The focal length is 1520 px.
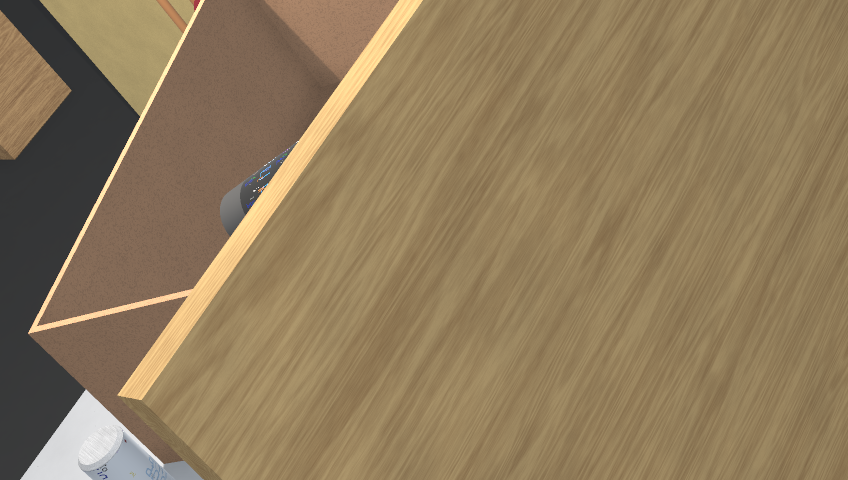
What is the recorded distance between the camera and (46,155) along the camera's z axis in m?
4.216

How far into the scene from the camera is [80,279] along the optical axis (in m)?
1.543

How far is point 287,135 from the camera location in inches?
74.59

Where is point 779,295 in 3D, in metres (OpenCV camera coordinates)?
(0.263, 0.041, 1.129)

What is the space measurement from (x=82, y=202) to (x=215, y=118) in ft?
7.260

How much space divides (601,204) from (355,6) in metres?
0.954

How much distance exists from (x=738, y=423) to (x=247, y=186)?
729 mm

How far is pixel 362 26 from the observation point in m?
1.886

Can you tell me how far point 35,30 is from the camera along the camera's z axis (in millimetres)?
4926

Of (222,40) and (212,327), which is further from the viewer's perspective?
(222,40)

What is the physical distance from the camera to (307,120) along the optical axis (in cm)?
193.8

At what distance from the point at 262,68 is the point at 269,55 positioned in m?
0.026

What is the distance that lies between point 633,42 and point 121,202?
0.783 meters

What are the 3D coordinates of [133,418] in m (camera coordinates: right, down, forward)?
(-0.295, 0.182, 1.550)

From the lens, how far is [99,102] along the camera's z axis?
14.018ft

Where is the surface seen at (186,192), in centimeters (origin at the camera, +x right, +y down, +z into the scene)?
(-26.6, -5.3, 171.0)

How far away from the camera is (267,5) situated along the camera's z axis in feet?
6.224

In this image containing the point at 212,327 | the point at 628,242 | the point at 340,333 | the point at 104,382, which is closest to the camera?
the point at 212,327

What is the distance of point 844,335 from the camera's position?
1202mm

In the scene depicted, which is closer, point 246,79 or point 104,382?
point 104,382

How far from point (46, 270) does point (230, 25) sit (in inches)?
81.05

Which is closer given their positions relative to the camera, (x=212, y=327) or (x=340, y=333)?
(x=212, y=327)

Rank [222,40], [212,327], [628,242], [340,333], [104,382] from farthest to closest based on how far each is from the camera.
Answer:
[222,40] → [104,382] → [628,242] → [340,333] → [212,327]
